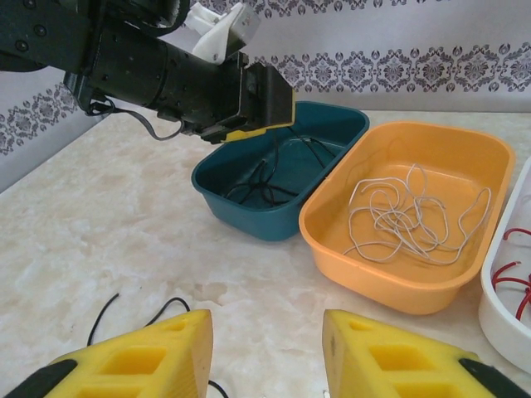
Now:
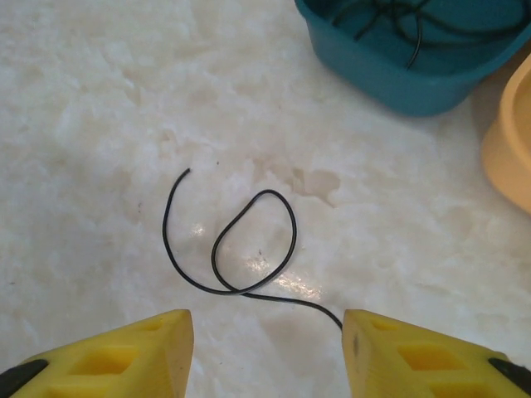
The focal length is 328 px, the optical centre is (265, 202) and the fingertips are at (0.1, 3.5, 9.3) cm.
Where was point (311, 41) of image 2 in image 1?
[208, 206]
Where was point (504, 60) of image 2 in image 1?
[305, 191]
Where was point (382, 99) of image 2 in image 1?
[251, 232]
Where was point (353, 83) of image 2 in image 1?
[235, 226]
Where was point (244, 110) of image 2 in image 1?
[164, 252]
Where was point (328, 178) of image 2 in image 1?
[218, 287]
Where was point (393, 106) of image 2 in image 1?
[258, 236]
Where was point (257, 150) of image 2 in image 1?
[171, 275]
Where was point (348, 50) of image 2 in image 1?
[229, 205]
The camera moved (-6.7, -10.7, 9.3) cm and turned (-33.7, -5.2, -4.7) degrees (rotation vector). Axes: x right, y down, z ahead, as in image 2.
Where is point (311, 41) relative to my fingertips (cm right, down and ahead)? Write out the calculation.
Match in image 1: (208, 206)
Lens distortion: small
Corrected for the turn = (208, 206) rotated by (33.7, 5.2, 4.7) degrees = (240, -14)
Disparity in x = 240 - 311 = -71 px
Pixels from centre = 240 - 265 = -25 px
Depth = (focal length · move right - pixels from centre · move ahead) / disparity = (328 · (-6.7) - (-25) · 9.3) / (-71) = (-2197.6 - (-232.5)) / (-71) = -1965.1 / (-71) = 27.7 cm
Right of the camera = (x - centre x) · depth / focal length = (311 - 265) · 27.7 / 328 = 3.9 cm
Down from the camera = (y - centre y) · depth / focal length = (41 - 202) · 27.7 / 328 = -13.6 cm
Offset = (right, down, depth) - fingertips = (3.9, -13.6, 27.7) - (0.1, 3.5, 9.3) = (3.8, -17.1, 18.4) cm
Would closing now pinch that exact spot? no
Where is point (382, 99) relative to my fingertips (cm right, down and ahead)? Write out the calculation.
Match in image 1: (251, 232)
Lens distortion: small
Corrected for the turn = (251, 232) rotated by (33.7, 5.2, 4.7) degrees = (288, 24)
Disparity in x = 288 - 382 = -94 px
Pixels from centre = 288 - 265 = 23 px
Depth = (focal length · move right - pixels from centre · move ahead) / disparity = (328 · (-6.7) - 23 · 9.3) / (-94) = (-2197.6 - 213.9) / (-94) = -2411.5 / (-94) = 25.7 cm
Right of the camera ≈ 9.2 cm
Down from the camera ≈ -8.2 cm
Offset = (right, down, depth) - fingertips = (9.2, -8.2, 25.7) - (0.1, 3.5, 9.3) = (9.1, -11.7, 16.4) cm
Would closing now pinch that exact spot? no
